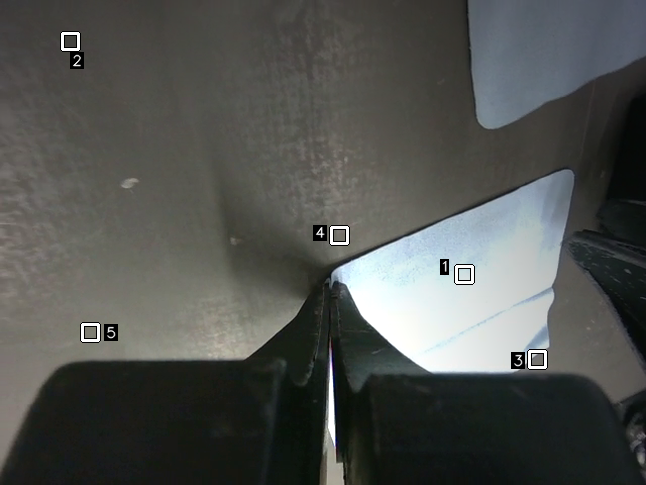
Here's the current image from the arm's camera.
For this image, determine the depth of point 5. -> 0.123 m
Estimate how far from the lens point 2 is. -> 0.086 m
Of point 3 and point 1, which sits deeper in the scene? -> point 3
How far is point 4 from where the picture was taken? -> 0.141 m
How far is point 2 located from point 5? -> 0.083 m
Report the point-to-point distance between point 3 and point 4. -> 0.188 m
